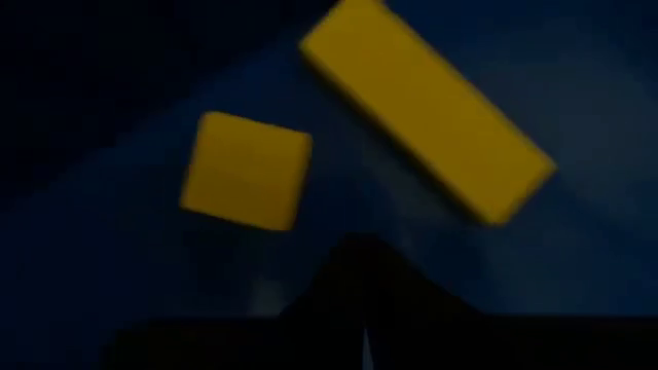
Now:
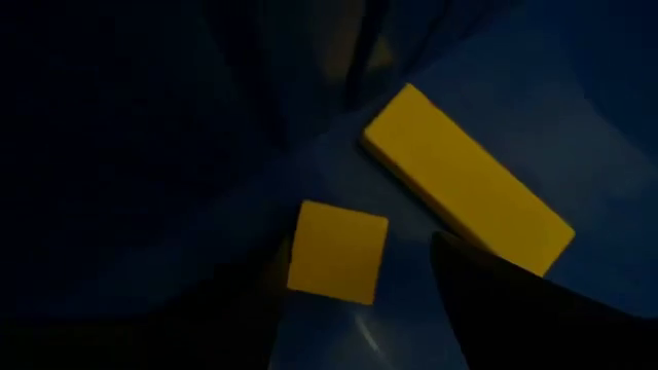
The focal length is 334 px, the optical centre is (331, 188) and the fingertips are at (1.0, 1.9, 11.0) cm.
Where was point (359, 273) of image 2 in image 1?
[270, 194]
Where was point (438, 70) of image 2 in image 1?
out of view
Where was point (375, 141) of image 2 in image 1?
[316, 52]
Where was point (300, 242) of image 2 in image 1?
[200, 157]
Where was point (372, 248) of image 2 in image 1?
[287, 166]
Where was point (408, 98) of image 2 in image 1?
[358, 4]
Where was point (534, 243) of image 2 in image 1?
[501, 174]
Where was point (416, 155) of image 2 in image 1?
[364, 71]
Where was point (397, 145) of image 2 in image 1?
[341, 58]
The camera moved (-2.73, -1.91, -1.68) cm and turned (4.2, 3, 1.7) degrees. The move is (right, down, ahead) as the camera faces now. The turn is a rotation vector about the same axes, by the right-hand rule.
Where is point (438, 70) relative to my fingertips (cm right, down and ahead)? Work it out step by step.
In image 1: out of view, so can't triangulate
Depth by eye ~ 15.0 cm
Right of the camera = (x - centre x) * depth / focal length = (438 - 331) * 15.0 / 334 = 4.8 cm
Down from the camera = (y - centre y) * depth / focal length = (70 - 188) * 15.0 / 334 = -5.3 cm
Offset = (right, down, depth) - fingertips = (4.8, -5.3, 15.0) - (1.0, 1.9, 11.0) = (3.8, -7.2, 4.0) cm
Between the fingers? no
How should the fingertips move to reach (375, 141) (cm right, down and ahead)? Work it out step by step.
In image 1: (316, 52)
Lens distortion: small
Corrected for the turn = (316, 52) rotated by (-4.2, -3, -1.7) degrees = (295, 80)
Parallax in x = 295 - 375 = -80 px
Pixels from centre = 295 - 331 = -36 px
Depth = (focal length * move right - pixels from centre * move ahead) / parallax = (334 * (-2.73) - (-36) * (-1.68)) / (-80) = (-911.82 - 60.48) / (-80) = -972.3 / (-80) = 12.2 cm
Right of the camera = (x - centre x) * depth / focal length = (375 - 331) * 12.2 / 334 = 1.6 cm
Down from the camera = (y - centre y) * depth / focal length = (141 - 188) * 12.2 / 334 = -1.7 cm
Offset = (right, down, depth) - fingertips = (1.6, -1.7, 12.2) - (1.0, 1.9, 11.0) = (0.6, -3.6, 1.2) cm
Between the fingers? no
